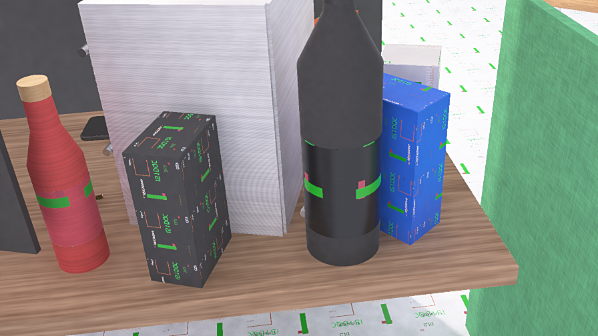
1. How far off is the bottle located at (x=61, y=183) from whoever took this picture?
0.661 m
2. Estimate the distance that separates the spot at pixel (x=313, y=185) and the box located at (x=179, y=197).
0.143 m
3. camera distance: the spot at pixel (x=87, y=335) less than the box located at (x=179, y=197)?
no
